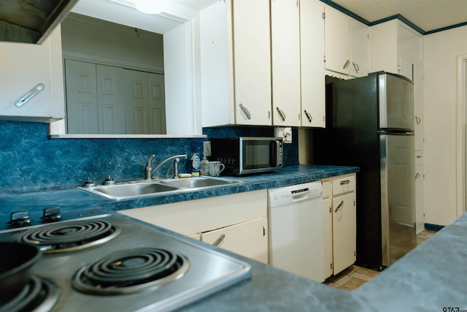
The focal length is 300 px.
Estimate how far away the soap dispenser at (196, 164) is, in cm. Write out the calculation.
Endpoints: (194, 152), (196, 176)
Real span ≈ 17.6 cm
Span in pixels = √((196 − 194)² + (176 − 152)²) = 24 px
Depth = focal length × real span ÷ span in pixels = 300 × 17.6 ÷ 24 = 220.0 cm
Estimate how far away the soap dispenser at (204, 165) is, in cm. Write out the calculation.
Endpoints: (205, 156), (203, 175)
Real span ≈ 14.3 cm
Span in pixels = √((205 − 203)² + (175 − 156)²) = 19 px
Depth = focal length × real span ÷ span in pixels = 300 × 14.3 ÷ 19 = 225.8 cm
